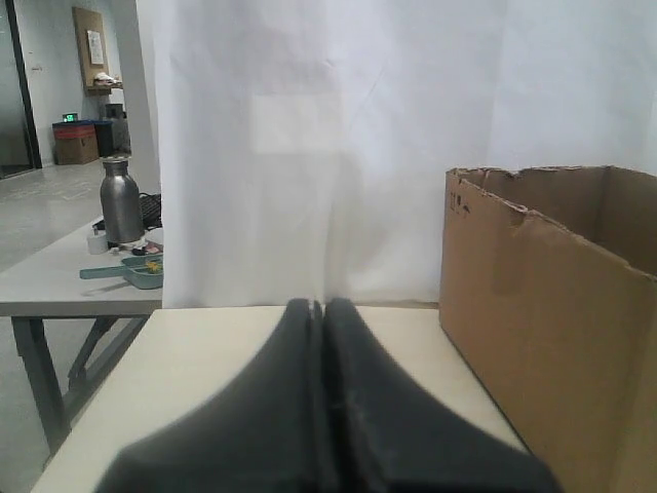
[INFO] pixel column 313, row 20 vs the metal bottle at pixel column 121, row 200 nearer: pixel column 313, row 20
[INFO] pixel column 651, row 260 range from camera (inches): 20.9
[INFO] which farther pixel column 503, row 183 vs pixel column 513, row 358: pixel column 503, row 183
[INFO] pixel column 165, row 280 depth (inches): 27.5
